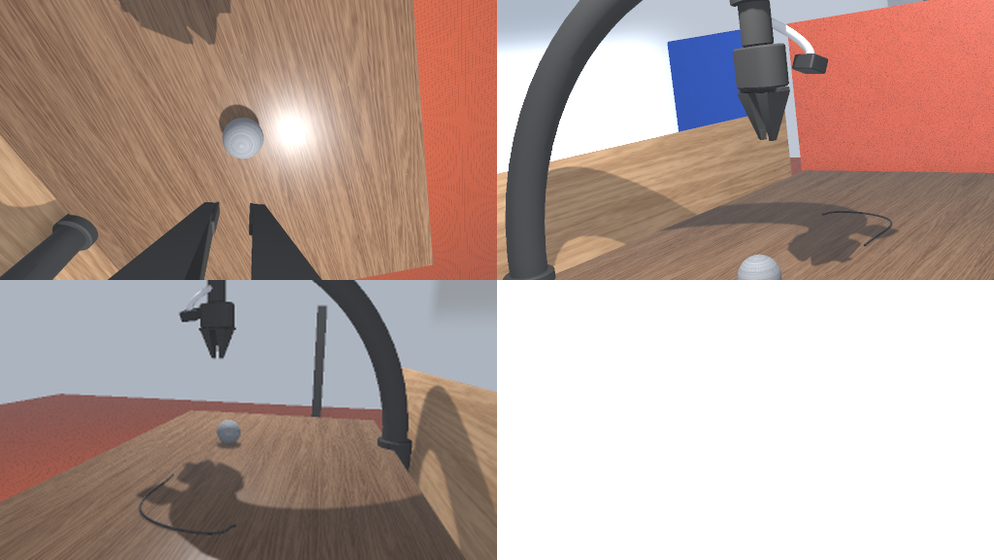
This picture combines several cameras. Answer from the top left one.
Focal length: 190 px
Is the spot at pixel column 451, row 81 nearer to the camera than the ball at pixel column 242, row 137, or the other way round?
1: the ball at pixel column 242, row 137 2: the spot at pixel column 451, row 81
1
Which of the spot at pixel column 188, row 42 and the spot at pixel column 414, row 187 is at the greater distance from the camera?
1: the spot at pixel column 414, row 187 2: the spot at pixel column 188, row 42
1
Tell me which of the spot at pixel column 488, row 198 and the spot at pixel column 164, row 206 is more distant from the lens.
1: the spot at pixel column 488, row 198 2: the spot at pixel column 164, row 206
1
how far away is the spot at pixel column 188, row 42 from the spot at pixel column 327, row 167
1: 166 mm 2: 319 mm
2
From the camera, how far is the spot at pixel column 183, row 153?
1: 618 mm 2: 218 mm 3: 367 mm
3
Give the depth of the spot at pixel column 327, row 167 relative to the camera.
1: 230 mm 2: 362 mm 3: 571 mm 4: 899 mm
2
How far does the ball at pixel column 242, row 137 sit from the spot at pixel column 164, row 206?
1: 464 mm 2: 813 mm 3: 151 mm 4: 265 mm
4
